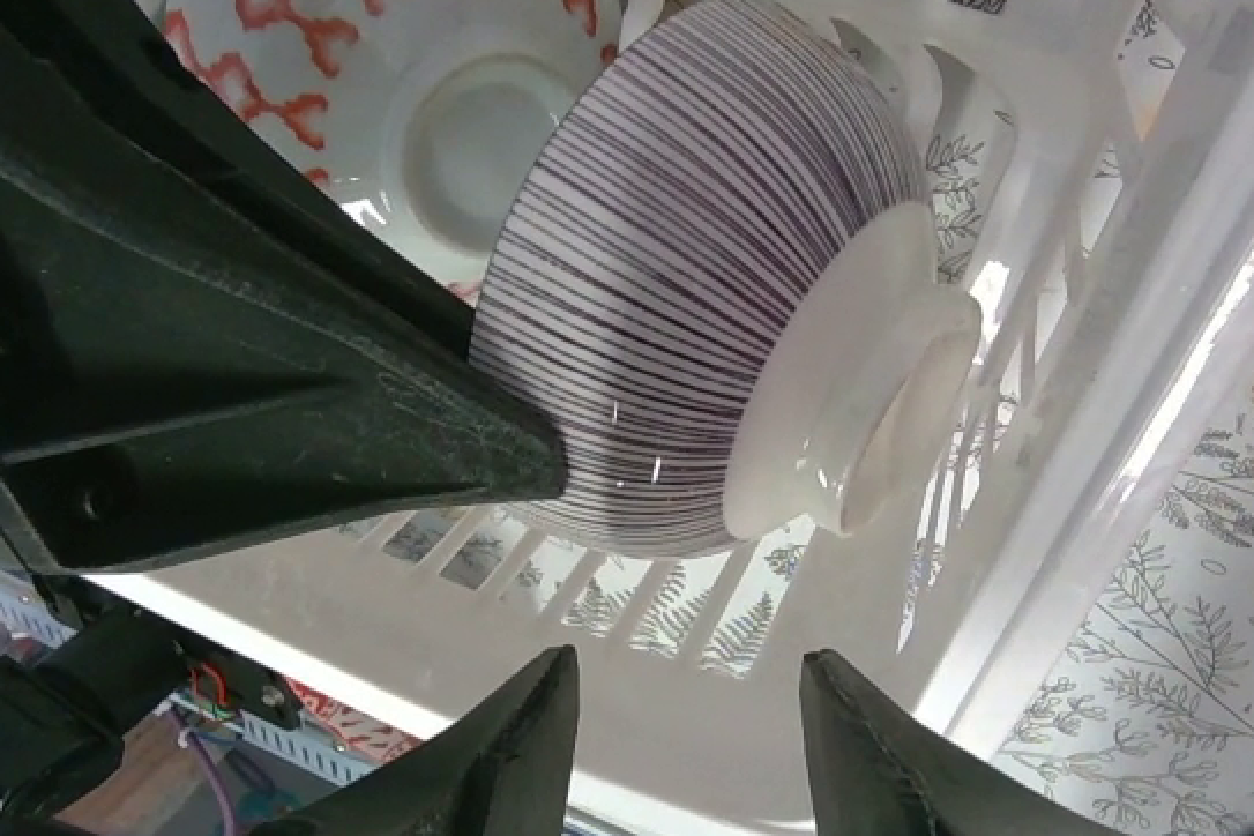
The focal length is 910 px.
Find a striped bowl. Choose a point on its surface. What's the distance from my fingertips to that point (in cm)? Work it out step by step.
Where the fingertips would meet: at (682, 616), depth ≈ 14.9 cm
Striped bowl: at (717, 305), depth ≈ 14.0 cm
Forward = object depth - fingertip depth = 14.0 - 14.9 = -0.9 cm
Right of the fingertips ≈ 0.5 cm
Down from the fingertips ≈ -4.9 cm
Distance = √(forward² + right² + down²) = √((-0.9)² + 0.5² + (-4.9)²) = 5.0 cm
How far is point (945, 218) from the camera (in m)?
0.259
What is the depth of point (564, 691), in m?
0.135
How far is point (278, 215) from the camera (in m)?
0.131
